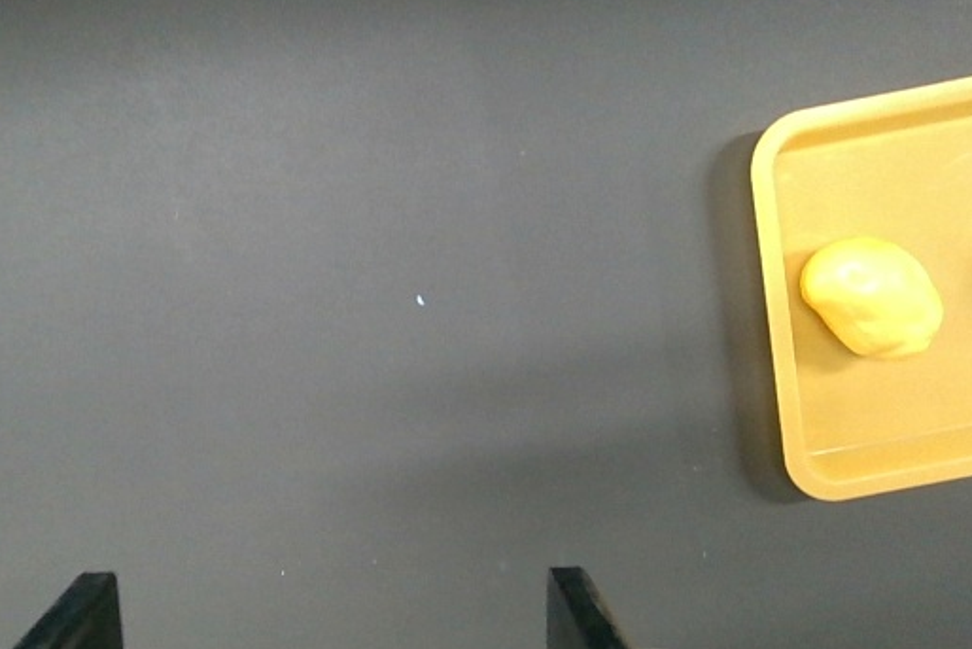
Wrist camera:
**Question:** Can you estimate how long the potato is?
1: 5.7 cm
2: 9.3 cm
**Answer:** 2

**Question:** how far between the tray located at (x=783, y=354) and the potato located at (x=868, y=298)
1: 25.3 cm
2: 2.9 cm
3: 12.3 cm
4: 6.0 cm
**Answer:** 4

